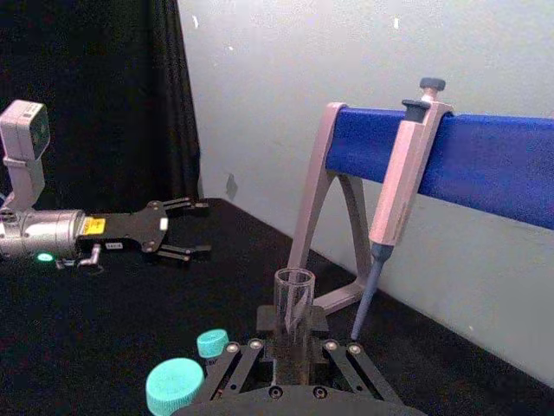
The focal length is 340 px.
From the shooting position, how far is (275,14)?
1.940 feet

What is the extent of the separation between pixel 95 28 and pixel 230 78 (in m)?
0.387

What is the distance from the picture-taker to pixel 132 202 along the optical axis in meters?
1.003

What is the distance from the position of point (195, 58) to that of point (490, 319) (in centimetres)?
86.7

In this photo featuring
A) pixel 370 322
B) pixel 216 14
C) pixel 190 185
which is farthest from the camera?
pixel 190 185

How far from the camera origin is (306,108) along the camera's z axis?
578mm

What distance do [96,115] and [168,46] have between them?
0.268 m

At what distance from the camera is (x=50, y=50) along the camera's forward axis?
0.809m

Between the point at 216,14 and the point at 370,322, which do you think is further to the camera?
the point at 216,14

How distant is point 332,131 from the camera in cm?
37.2

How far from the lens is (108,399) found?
332mm

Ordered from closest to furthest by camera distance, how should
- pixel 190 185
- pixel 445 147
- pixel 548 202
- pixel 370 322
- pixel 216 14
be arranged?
pixel 548 202 < pixel 445 147 < pixel 370 322 < pixel 216 14 < pixel 190 185

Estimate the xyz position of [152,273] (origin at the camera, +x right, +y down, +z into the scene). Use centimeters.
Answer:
(-20.2, 10.8, 56.2)

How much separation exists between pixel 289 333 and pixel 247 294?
1.225ft

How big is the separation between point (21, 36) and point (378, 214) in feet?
3.022

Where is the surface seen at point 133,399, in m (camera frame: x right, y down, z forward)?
(-0.139, 0.187, 0.332)

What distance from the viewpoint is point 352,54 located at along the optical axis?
471 mm

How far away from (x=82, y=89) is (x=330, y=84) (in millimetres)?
679

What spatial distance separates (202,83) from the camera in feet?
2.940

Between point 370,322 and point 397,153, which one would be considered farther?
point 370,322

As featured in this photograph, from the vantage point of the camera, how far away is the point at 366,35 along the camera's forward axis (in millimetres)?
446

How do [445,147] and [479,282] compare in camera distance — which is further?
[479,282]

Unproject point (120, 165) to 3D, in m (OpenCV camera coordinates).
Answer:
(-0.436, -0.120, 0.959)
